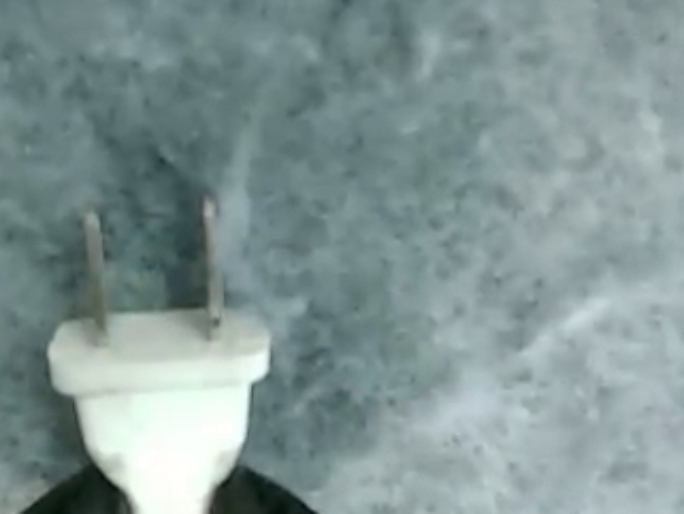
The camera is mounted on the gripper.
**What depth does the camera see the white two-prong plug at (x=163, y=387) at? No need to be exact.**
About 12 cm from the camera.

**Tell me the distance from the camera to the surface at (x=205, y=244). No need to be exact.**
About 13 cm.

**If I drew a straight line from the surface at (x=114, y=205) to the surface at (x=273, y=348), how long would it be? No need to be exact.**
Best guess: 3 cm.

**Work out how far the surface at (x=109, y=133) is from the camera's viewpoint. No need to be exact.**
It's 12 cm away.

